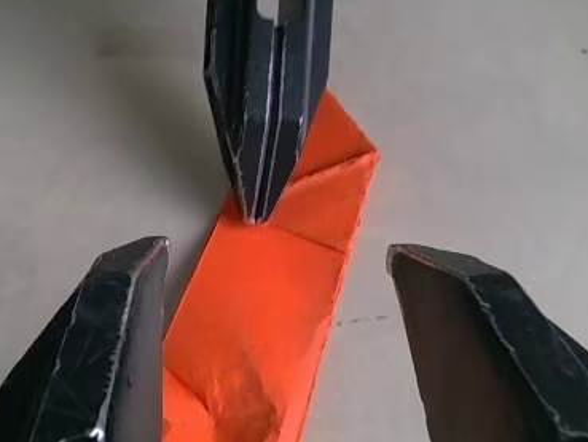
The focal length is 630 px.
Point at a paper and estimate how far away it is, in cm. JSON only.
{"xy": [250, 327], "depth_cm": 14.8}
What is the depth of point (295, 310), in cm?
15.4
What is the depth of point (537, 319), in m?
0.070
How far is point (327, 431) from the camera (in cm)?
14.2
